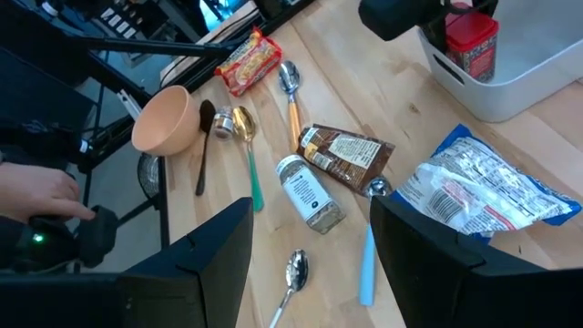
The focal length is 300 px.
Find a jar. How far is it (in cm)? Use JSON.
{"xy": [319, 210], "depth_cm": 35.5}
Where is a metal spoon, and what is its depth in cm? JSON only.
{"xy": [243, 123], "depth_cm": 52.3}
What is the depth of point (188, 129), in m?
0.562
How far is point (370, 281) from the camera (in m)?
0.323
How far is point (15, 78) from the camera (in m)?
2.637
